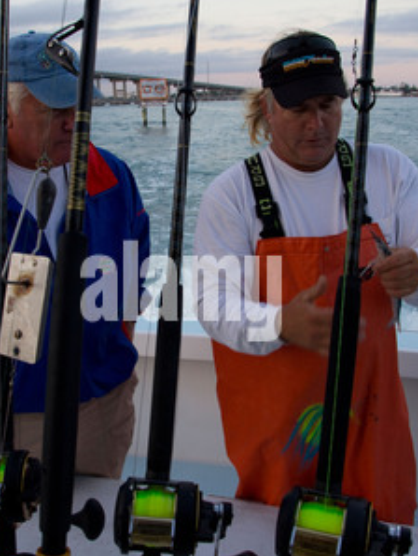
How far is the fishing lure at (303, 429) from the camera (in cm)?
148.3
